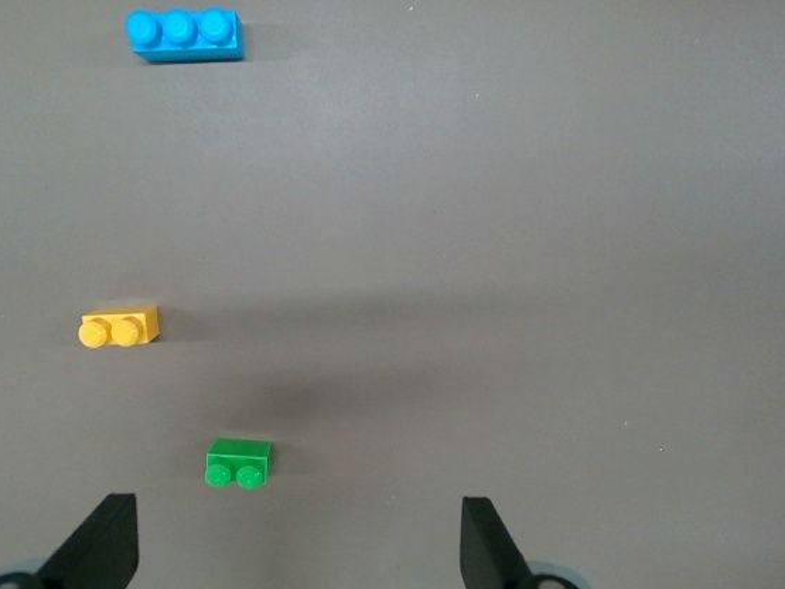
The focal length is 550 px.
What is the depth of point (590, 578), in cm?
63.4
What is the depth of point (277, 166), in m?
0.542
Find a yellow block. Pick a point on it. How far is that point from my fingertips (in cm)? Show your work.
Where the fingertips would meet: at (302, 508), depth ≈ 16.4 cm
Yellow block: at (126, 326), depth ≈ 52.4 cm
Ahead = object depth - fingertip depth = 52.4 - 16.4 = 36.0 cm
Right of the fingertips ≈ -19.1 cm
Down from the fingertips ≈ -3.8 cm
Distance = sqrt(ahead^2 + right^2 + down^2) = sqrt(36.0^2 + (-19.1)^2 + (-3.8)^2) = 40.9 cm
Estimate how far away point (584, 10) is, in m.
0.515
